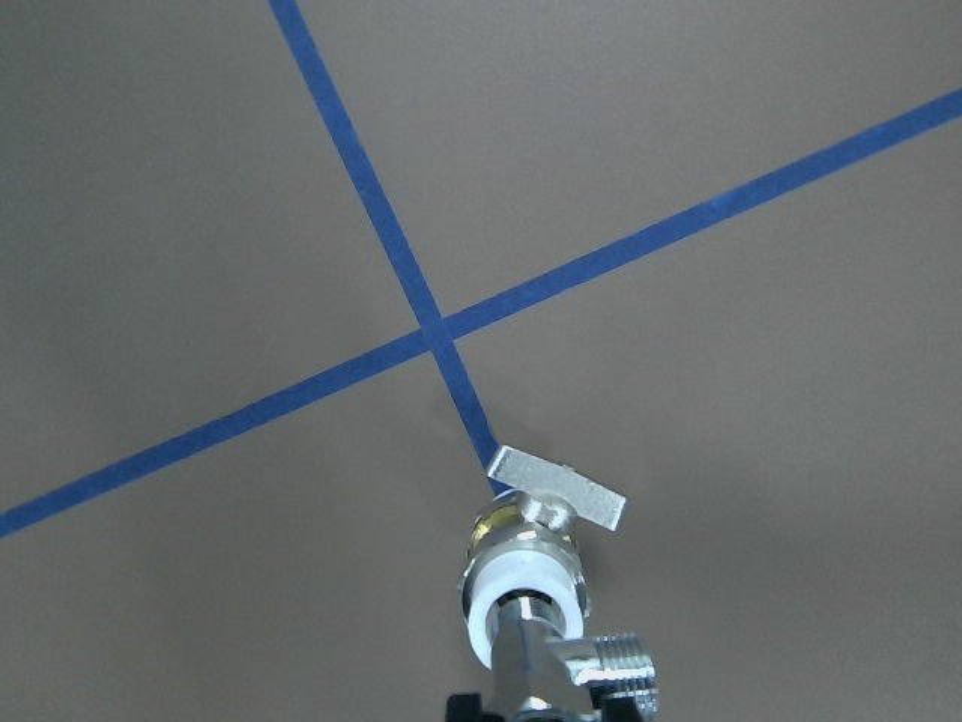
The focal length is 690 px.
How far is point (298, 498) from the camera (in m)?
0.29
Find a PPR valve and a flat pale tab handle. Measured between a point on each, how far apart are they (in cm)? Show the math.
PPR valve: pixel (522, 569), depth ≈ 20.3 cm
Flat pale tab handle: pixel (559, 491), depth ≈ 23.4 cm
Difference in the image plane ≈ 2.2 cm
Depth difference = 23.4 - 20.3 = 3.1 cm
Straight-line distance = sqrt(difference in the image plane^2 + depth difference^2) = sqrt(2.2^2 + 3.1^2) = 3.8 cm
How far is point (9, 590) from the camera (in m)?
0.31
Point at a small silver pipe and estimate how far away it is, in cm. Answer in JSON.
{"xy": [540, 662], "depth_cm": 16.0}
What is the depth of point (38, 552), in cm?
30.3
